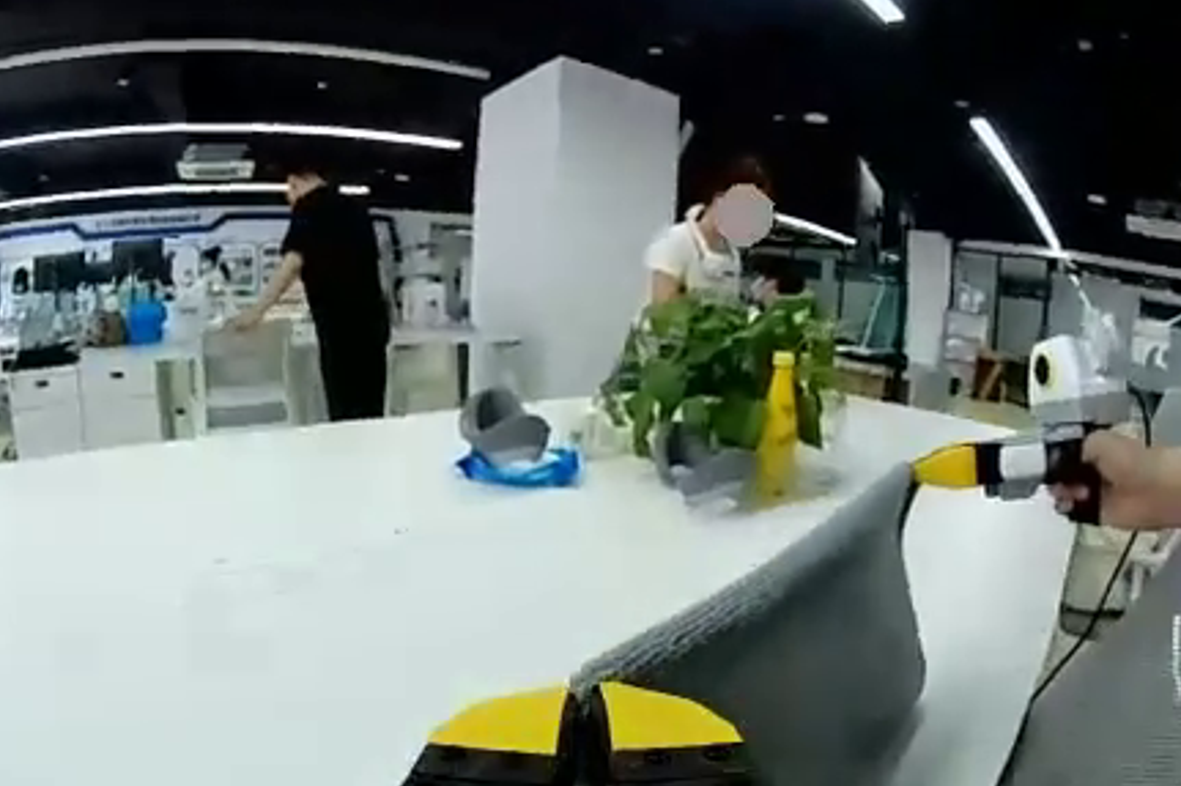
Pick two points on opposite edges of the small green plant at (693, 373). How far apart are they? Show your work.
Real span: about 36.0 cm
Endpoints: (610, 379), (832, 365)
Span in pixels = sqrt((832 - 610)^2 + (379 - 365)^2) = 222 px
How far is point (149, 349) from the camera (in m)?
2.290
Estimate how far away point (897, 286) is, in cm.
195.9
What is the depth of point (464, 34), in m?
3.142
